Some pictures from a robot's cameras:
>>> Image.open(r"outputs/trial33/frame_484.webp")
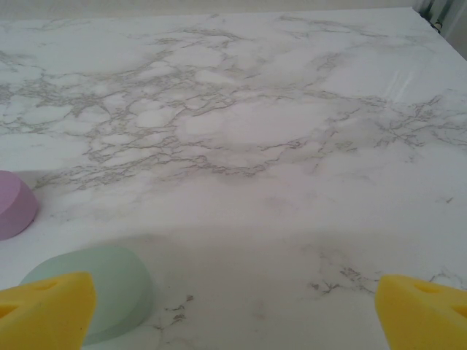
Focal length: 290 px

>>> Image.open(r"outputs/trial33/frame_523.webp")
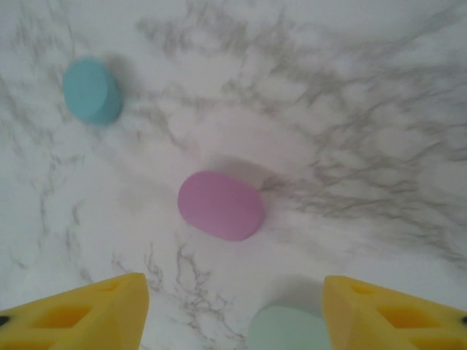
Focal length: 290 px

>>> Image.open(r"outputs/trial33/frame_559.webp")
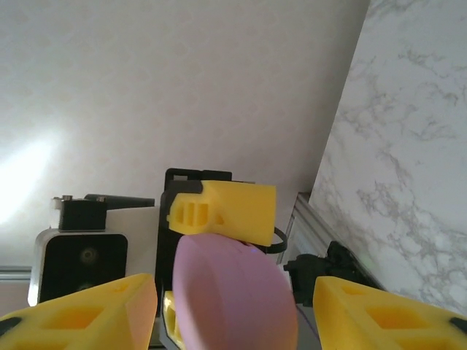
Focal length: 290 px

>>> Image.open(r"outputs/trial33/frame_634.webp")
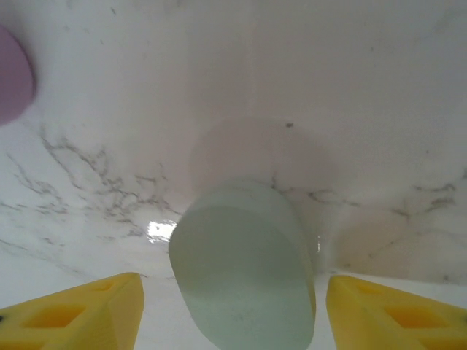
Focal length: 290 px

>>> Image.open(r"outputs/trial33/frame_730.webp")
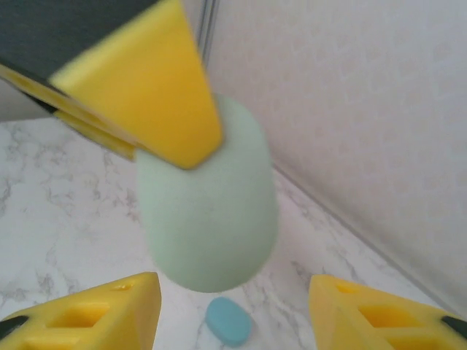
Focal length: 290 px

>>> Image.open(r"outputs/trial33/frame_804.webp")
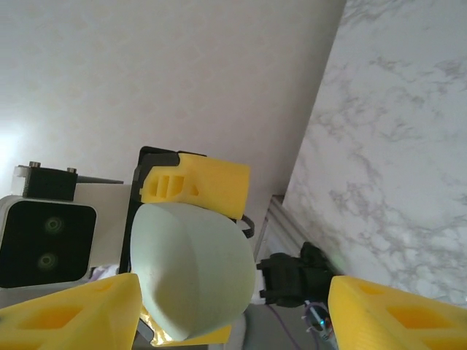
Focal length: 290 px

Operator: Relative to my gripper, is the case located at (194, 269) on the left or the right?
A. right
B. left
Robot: B.
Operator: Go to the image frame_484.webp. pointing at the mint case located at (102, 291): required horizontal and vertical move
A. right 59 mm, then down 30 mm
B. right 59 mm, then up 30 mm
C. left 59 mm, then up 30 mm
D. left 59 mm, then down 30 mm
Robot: D.
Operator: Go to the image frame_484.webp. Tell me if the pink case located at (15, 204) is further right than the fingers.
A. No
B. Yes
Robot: A.
